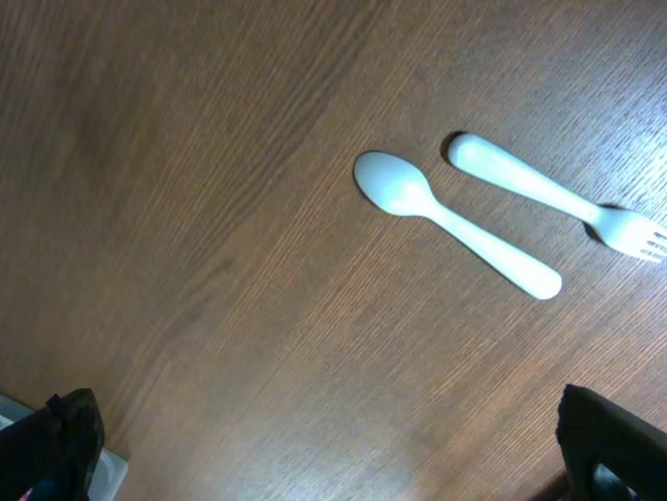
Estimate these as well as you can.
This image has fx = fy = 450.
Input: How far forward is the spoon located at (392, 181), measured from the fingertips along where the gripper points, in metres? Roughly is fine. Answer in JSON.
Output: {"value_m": 0.20}
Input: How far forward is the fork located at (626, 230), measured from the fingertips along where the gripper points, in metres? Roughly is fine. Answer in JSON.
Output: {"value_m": 0.19}
